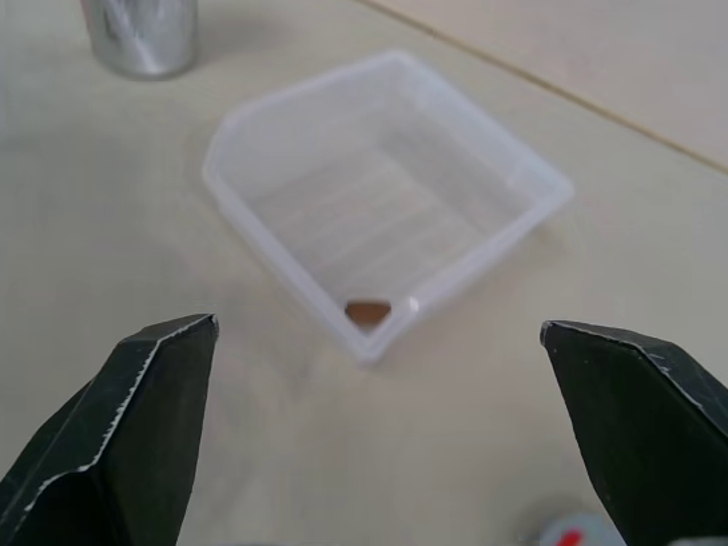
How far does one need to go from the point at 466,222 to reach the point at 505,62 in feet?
0.52

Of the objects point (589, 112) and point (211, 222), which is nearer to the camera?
point (211, 222)

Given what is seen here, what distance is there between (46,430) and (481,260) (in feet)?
0.60

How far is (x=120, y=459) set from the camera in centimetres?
5.9

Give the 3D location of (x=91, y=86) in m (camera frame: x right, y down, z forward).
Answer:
(-0.139, -0.095, 0.261)

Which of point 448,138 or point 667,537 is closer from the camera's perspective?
point 667,537

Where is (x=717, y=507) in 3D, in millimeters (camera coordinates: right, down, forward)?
(41, 28, 62)

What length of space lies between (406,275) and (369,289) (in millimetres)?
20

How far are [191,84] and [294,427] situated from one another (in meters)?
0.19

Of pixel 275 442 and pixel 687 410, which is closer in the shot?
pixel 687 410

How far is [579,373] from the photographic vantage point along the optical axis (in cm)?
9.0

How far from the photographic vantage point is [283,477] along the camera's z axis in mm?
173

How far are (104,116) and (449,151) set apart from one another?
17.7 centimetres

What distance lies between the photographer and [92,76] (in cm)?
26.6

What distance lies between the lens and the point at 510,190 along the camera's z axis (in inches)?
10.73

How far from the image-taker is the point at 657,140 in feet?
1.14

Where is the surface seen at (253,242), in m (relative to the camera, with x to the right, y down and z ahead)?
(-0.047, -0.013, 0.220)

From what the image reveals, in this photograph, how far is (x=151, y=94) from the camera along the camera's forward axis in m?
0.27

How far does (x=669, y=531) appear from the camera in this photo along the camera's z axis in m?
0.07

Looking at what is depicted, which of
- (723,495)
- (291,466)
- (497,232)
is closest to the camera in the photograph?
(723,495)

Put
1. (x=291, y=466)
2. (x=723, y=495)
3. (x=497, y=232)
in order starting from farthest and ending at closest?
(x=497, y=232)
(x=291, y=466)
(x=723, y=495)

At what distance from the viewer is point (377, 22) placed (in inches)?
13.86

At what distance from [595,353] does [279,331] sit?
0.14 metres
